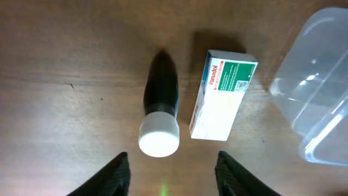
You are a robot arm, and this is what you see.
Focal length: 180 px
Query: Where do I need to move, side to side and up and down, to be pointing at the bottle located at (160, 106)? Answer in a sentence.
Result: Move 1.0 centimetres left and 0.4 centimetres up to align with the bottle located at (160, 106).
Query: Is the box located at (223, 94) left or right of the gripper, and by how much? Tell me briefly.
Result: Should be 5.6 centimetres right.
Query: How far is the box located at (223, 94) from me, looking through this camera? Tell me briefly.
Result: Roughly 20.0 centimetres from the viewpoint.
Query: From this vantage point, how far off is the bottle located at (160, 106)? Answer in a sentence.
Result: The depth is 14.1 centimetres.
